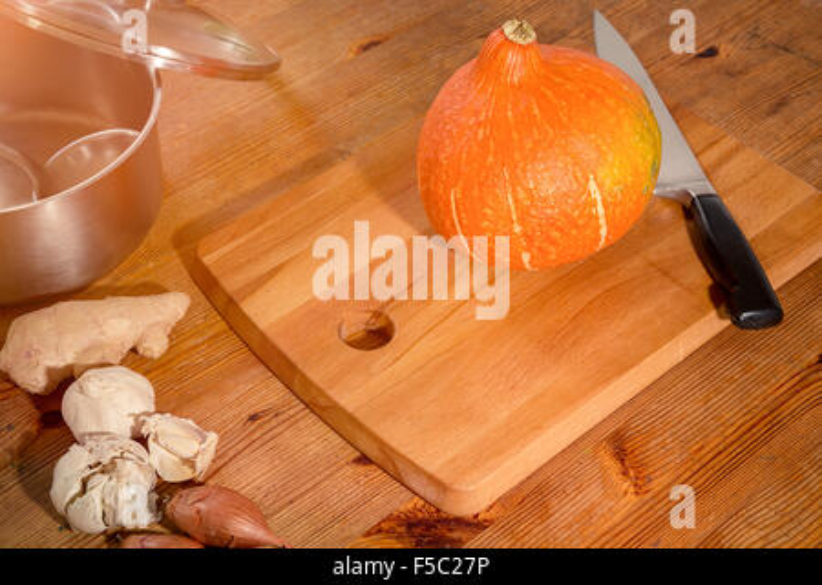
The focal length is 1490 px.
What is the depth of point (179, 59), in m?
0.99
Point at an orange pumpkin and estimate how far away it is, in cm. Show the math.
Position in the image: (537, 150)
Opposite edges: (422, 132), (658, 169)
Size in the image = √((658 − 422)² + (169 − 132)²) = 239 px
Physical size ≈ 15.3 cm
Distance from the camera = focal length × physical size / size in the image = 1490 × 15.3 / 239 = 95.4 cm
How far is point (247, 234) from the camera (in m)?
1.07
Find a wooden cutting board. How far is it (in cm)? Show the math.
Position in the image: (484, 368)
Opposite edges: (254, 346), (819, 253)
Size in the image = √((819 − 254)² + (346 − 253)²) = 573 px
Physical size ≈ 38.9 cm
Distance from the camera = focal length × physical size / size in the image = 1490 × 38.9 / 573 = 101.2 cm
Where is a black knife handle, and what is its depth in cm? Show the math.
Position in the image: (733, 265)
Opposite edges: (698, 196), (766, 326)
Size in the image = √((766 − 698)² + (326 − 196)²) = 147 px
Physical size ≈ 9.9 cm
Distance from the camera = focal length × physical size / size in the image = 1490 × 9.9 / 147 = 100.3 cm
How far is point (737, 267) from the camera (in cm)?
100.8
